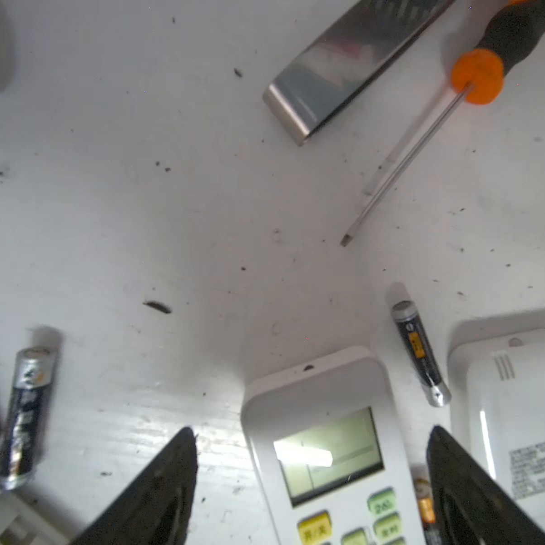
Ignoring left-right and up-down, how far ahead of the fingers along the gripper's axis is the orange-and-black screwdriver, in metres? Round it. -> 0.07 m
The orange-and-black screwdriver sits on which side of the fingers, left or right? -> right
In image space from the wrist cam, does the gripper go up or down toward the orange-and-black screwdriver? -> up
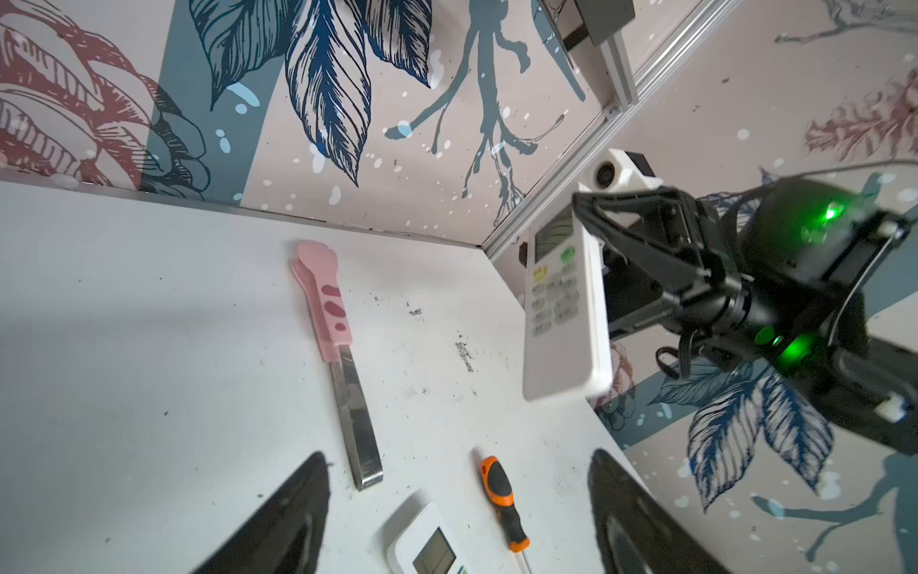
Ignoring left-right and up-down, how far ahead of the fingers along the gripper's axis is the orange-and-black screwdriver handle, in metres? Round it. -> 0.14 m
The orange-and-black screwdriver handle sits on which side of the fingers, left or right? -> right
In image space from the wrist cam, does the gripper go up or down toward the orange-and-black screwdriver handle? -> down
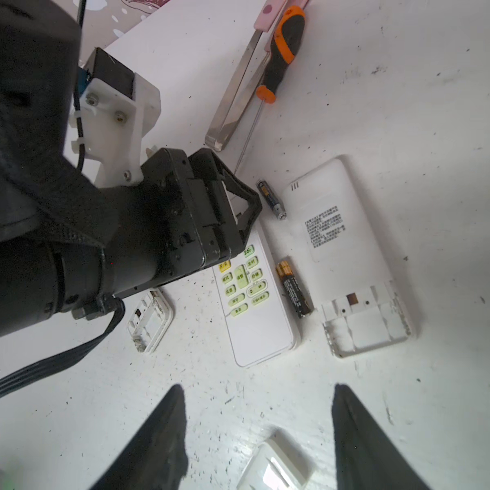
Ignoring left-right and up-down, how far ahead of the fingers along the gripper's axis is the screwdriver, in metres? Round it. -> 0.24 m
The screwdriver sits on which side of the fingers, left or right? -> right
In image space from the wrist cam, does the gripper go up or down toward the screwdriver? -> up
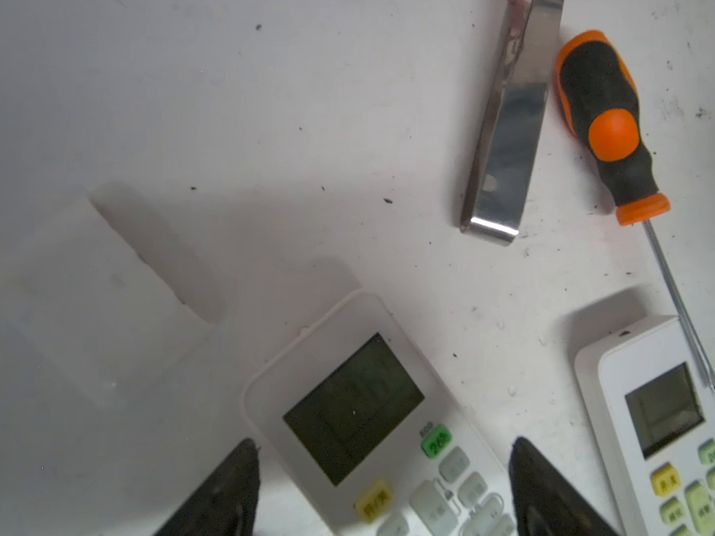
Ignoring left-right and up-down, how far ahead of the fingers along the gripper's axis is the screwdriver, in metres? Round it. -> 0.09 m
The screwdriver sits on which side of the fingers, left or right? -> right
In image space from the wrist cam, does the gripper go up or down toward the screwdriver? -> up
